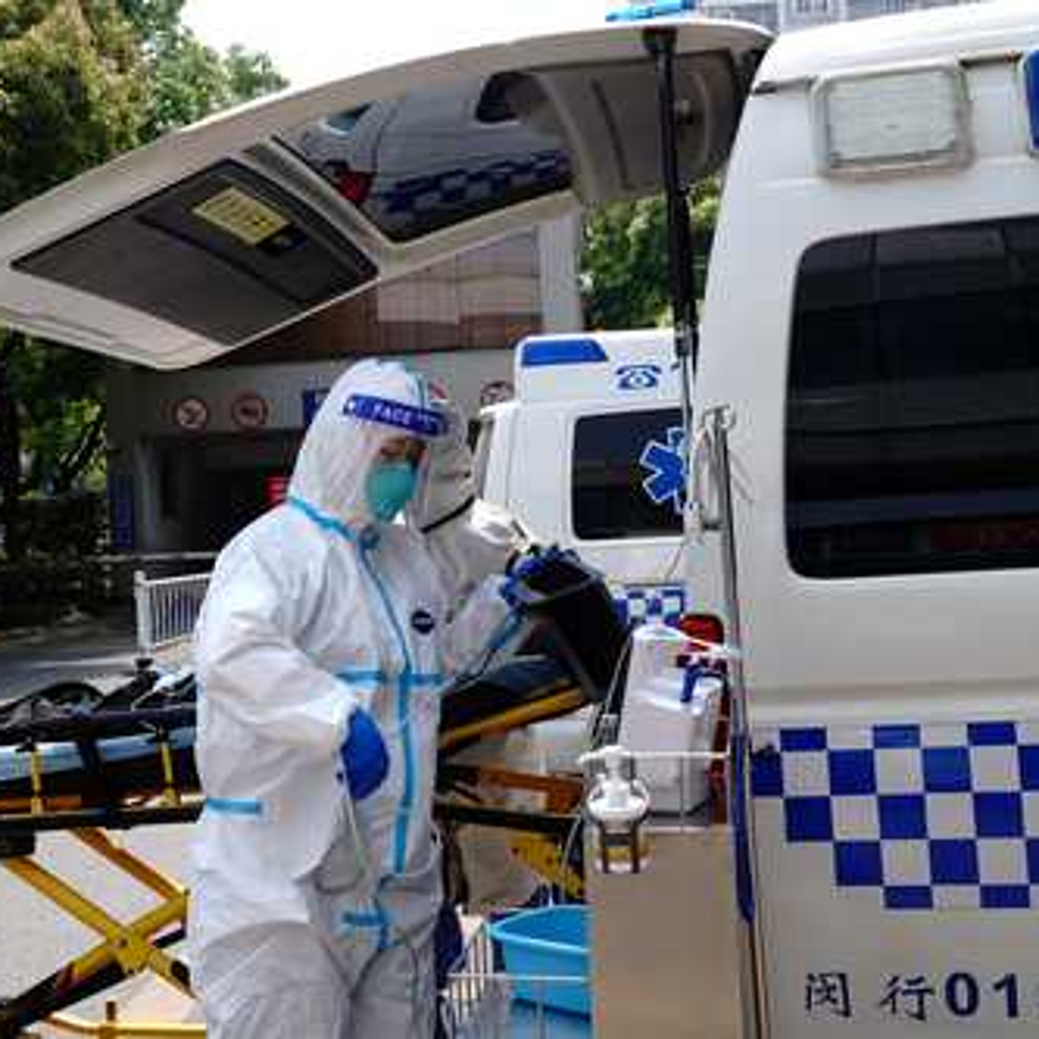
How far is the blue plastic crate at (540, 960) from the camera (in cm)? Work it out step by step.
Endpoints: (548, 905), (548, 1011)
Actual span ≈ 24.0 cm
Span in the image = 1011 − 905 = 106 px
Focal length ≈ 1710 px
Depth = focal length × actual span / span in the image = 1710 × 24.0 / 106 = 387.2 cm
